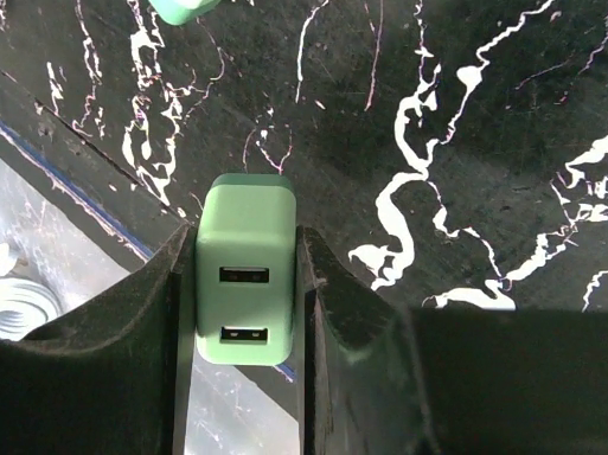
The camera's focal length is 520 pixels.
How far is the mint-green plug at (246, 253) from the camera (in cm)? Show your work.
Actual span ≈ 5.1 cm
Opposite edges: (246, 174), (246, 365)
Span in the image = 365 - 174 = 191 px
Depth = focal length · actual span / span in the image = 520 · 5.1 / 191 = 13.9 cm
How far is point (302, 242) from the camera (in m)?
0.128
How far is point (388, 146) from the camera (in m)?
0.181
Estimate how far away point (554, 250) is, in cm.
16.3
